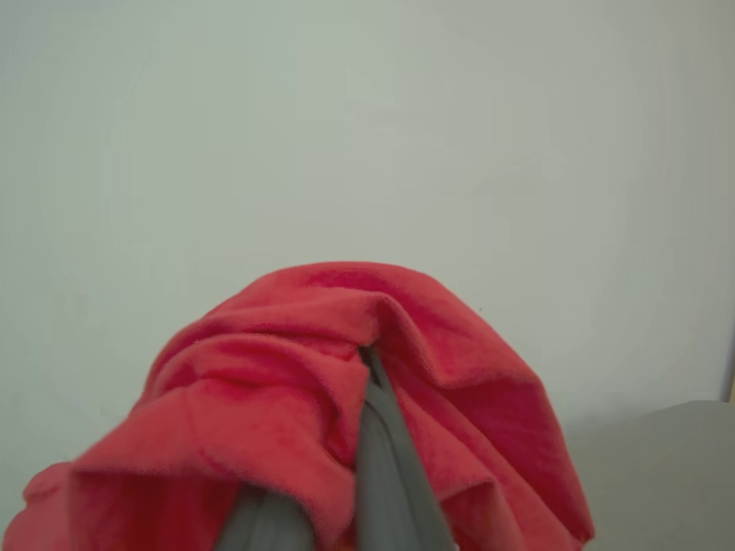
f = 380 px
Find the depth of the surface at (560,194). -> 65 cm.
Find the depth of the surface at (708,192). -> 79 cm.
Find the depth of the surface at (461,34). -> 56 cm.
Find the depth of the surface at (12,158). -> 39 cm.
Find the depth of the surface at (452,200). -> 59 cm.
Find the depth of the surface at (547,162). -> 63 cm.
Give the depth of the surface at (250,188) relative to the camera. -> 49 cm.
